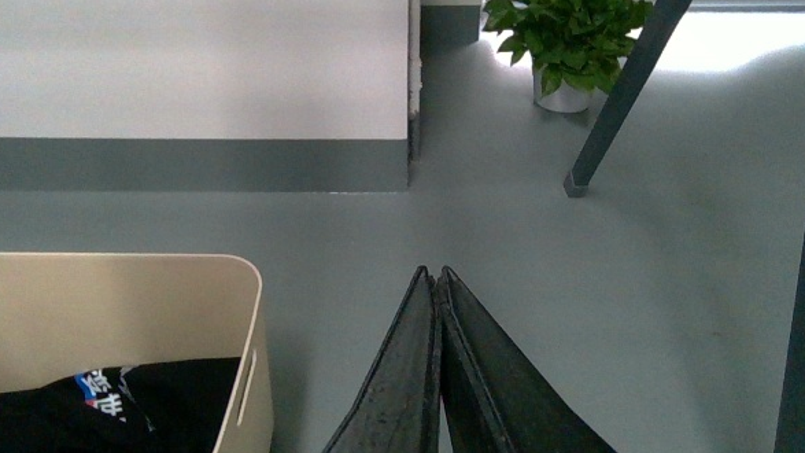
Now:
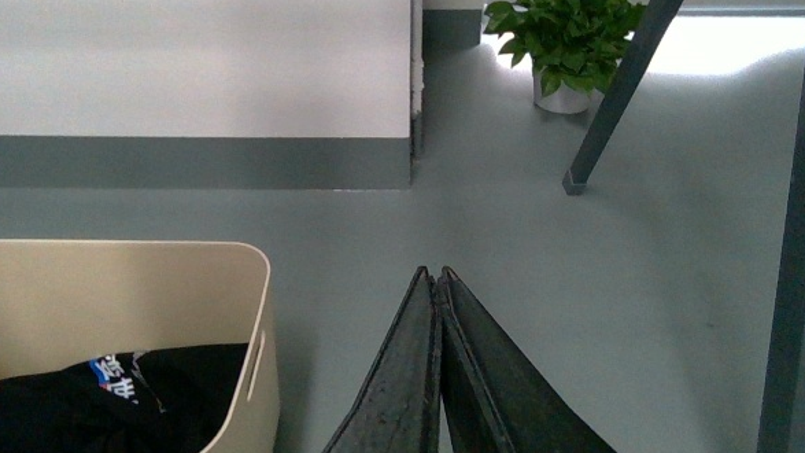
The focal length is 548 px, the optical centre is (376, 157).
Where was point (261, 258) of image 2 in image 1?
[252, 271]
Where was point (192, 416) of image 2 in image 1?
[182, 435]
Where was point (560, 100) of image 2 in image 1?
[560, 99]
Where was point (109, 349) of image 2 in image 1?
[95, 363]
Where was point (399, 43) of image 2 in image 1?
[397, 42]
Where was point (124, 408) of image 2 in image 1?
[110, 426]
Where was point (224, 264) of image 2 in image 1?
[214, 276]
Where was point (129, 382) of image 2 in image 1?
[117, 398]
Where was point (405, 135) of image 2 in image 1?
[402, 136]
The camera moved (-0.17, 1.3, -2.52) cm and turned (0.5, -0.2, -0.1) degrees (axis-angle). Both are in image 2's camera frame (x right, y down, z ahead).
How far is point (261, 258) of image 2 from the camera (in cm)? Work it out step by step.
In image 1: (252, 271)
Lens distortion: small
Without the rotation = (252, 271) rotated by (-0.5, 0.2, 0.1) degrees = (254, 276)
Shift in y = 276 - 258 = 18 px
Pixels from centre = 276 - 157 = 119 px
Depth = (focal length · move down - pixels from centre · move ahead) / shift = (548 · 1.3 - 119 · (-2.52)) / 18 = (712.4 - (-299.88)) / 18 = 1012.28 / 18 = 56.2 cm
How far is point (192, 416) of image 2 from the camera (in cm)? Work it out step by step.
In image 1: (182, 435)
Lens distortion: small
Without the rotation = (182, 435) rotated by (-0.5, 0.2, 0.1) degrees = (183, 440)
Shift in y = 440 - 416 = 24 px
Pixels from centre = 440 - 157 = 283 px
Depth = (focal length · move down - pixels from centre · move ahead) / shift = (548 · 1.3 - 283 · (-2.52)) / 24 = (712.4 - (-713.16)) / 24 = 1425.56 / 24 = 59.4 cm
